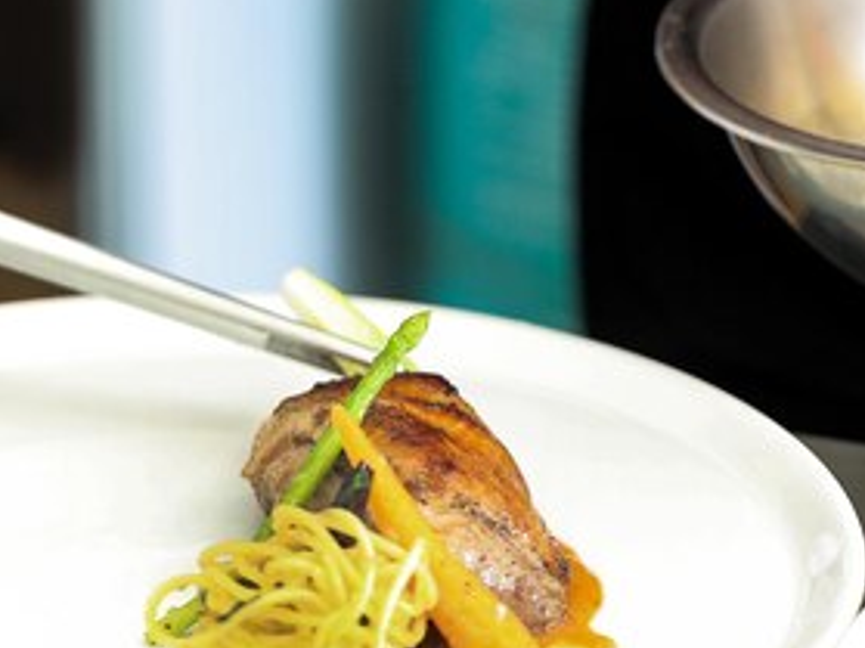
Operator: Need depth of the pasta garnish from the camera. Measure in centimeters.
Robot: 99.1 centimetres
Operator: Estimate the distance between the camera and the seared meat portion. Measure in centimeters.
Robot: 104.9 centimetres
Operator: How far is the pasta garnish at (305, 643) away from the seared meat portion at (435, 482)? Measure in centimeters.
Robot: 7.3 centimetres
